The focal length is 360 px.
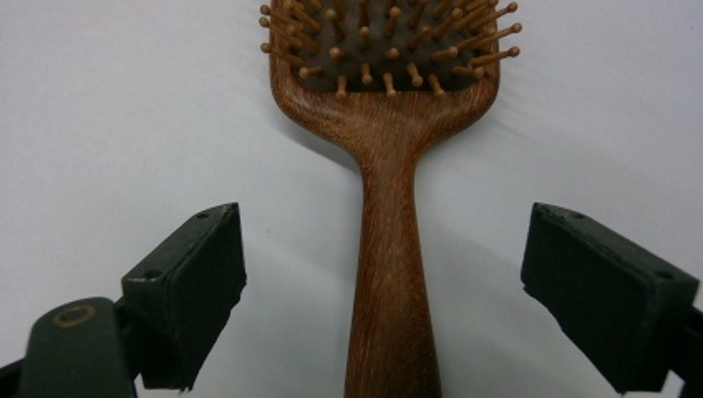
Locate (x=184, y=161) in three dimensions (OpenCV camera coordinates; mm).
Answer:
(-63, -14, 136)

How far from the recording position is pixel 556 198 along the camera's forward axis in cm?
13.3

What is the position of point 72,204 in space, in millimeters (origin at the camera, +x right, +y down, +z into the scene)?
(-103, 2, 132)

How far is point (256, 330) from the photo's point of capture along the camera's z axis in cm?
12.4

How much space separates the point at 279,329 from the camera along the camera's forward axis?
0.409ft

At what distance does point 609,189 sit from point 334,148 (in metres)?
0.104

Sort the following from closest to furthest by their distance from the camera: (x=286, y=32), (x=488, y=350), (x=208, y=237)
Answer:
(x=208, y=237) → (x=286, y=32) → (x=488, y=350)

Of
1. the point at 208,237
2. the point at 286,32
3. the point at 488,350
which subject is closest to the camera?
the point at 208,237

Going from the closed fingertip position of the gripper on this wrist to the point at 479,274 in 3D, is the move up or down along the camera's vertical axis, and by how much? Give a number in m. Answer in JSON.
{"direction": "down", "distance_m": 0.020}

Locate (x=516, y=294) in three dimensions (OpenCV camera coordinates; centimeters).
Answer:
(5.8, 3.4, 12.7)

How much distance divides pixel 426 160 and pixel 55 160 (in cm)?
14.0

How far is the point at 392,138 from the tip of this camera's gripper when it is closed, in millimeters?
29

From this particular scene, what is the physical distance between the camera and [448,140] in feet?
0.451

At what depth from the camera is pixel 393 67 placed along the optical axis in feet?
0.382

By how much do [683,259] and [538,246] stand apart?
0.276 feet

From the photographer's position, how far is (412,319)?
10.8 centimetres

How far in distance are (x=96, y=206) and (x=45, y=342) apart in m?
0.093

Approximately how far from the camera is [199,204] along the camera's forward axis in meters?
0.133

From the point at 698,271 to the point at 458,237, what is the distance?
8.6 centimetres

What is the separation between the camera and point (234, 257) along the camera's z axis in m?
0.087

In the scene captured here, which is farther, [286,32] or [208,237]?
[286,32]

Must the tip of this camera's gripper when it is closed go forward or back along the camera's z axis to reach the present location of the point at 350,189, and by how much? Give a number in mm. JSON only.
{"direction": "forward", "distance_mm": 22}

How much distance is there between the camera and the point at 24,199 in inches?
5.19

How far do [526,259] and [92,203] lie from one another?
0.483 feet

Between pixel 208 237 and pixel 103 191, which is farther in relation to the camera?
pixel 103 191

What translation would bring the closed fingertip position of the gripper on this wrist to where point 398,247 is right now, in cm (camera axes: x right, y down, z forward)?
(0.6, 0.9, 0.1)

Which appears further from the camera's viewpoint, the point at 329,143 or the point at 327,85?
the point at 329,143
